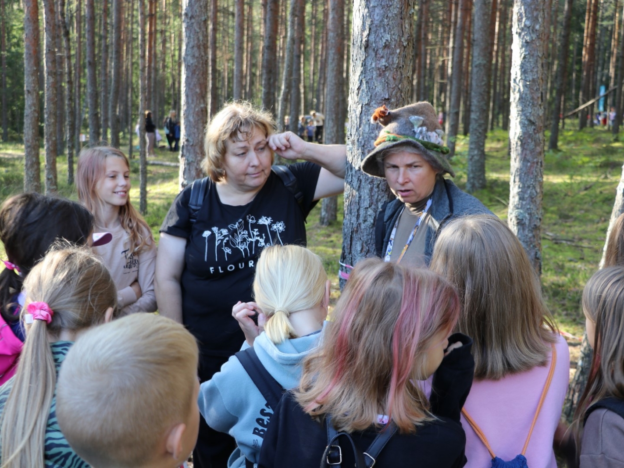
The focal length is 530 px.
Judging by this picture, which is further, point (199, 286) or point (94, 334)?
point (199, 286)

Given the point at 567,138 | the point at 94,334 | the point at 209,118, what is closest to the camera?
the point at 94,334

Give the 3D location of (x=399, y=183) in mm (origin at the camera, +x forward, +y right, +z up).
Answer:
(2598, 425, 248)

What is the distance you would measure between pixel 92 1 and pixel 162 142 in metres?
16.1

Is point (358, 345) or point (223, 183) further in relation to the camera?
point (223, 183)

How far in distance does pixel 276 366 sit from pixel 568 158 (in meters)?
16.4

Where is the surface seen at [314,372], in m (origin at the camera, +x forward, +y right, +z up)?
(1.63, 0.01, -0.42)

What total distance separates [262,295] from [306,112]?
34.6 metres

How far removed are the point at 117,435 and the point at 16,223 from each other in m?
1.55

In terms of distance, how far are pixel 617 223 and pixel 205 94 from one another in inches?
188

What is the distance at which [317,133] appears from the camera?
26390 millimetres

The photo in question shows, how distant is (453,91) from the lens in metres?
14.3

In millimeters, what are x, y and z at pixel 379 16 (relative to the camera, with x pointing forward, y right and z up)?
(2808, 355, 1144)

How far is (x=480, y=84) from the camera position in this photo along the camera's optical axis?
463 inches

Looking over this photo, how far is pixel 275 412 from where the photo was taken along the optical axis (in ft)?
5.34

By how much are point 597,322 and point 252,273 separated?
170 centimetres

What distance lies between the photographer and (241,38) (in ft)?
50.7

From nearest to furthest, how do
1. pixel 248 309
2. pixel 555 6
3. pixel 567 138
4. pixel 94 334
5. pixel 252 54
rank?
pixel 94 334 < pixel 248 309 < pixel 555 6 < pixel 567 138 < pixel 252 54

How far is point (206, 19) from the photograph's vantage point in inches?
238

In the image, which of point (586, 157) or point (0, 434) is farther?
point (586, 157)

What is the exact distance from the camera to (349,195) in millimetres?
3121

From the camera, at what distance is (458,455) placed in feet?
4.95

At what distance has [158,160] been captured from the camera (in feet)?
75.5
